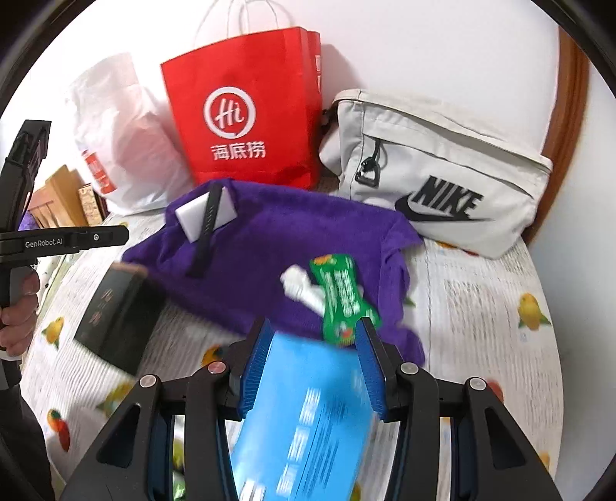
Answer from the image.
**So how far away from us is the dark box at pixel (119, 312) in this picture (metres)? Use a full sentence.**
Seen from the camera, the dark box at pixel (119, 312) lies at a depth of 0.185 m.

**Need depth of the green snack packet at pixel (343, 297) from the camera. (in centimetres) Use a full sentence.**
In camera coordinates, the green snack packet at pixel (343, 297) has a depth of 24.4 cm.

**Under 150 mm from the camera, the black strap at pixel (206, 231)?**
no

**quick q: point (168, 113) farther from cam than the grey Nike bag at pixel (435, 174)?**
yes

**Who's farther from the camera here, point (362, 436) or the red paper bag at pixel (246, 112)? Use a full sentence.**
Between point (362, 436) and the red paper bag at pixel (246, 112), the more distant from the lens is the red paper bag at pixel (246, 112).

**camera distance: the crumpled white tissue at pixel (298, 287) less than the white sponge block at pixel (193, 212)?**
yes

